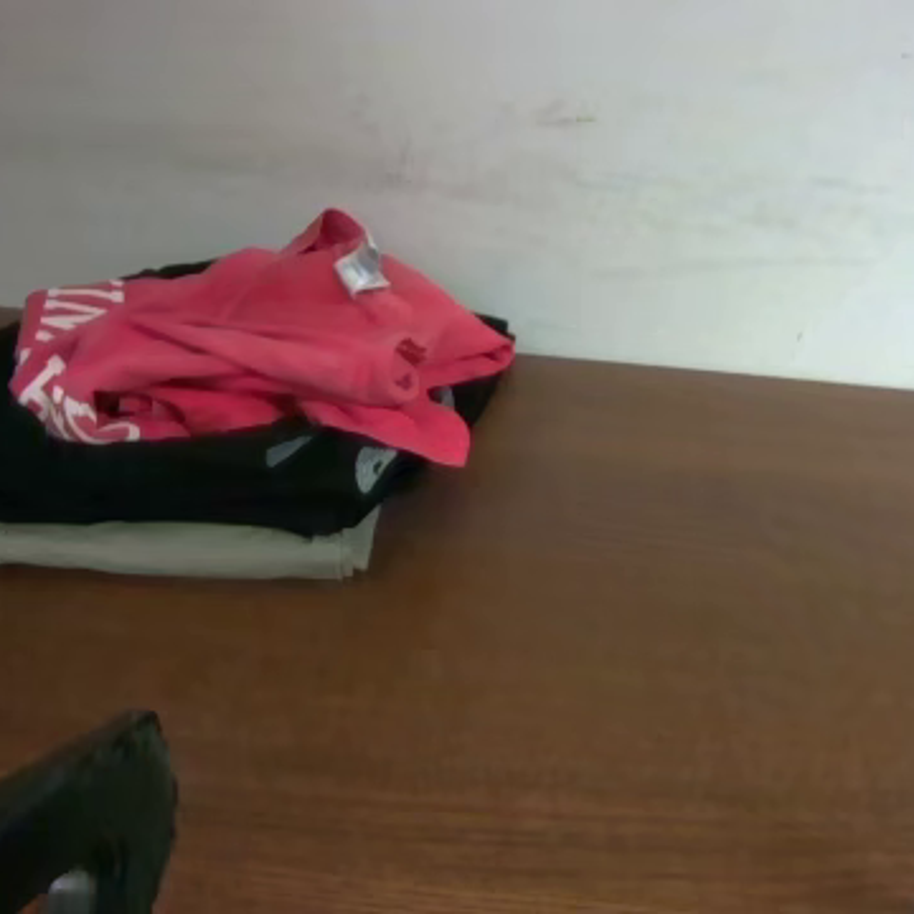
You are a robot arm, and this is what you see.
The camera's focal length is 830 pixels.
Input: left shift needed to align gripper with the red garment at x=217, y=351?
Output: Yes.
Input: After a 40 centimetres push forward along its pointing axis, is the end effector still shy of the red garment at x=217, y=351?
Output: No.
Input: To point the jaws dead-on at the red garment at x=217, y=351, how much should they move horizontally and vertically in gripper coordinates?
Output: Left by 17.5 centimetres, down by 5.6 centimetres.
